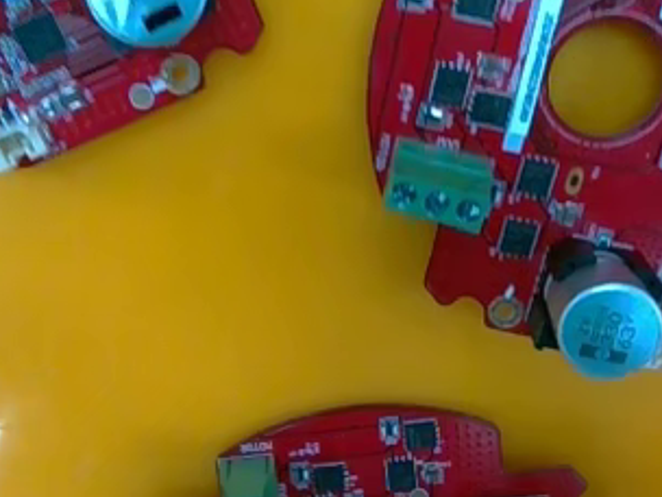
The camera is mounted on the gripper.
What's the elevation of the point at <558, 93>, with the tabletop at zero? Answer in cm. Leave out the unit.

0.0

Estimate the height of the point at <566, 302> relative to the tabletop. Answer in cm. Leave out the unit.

2.2

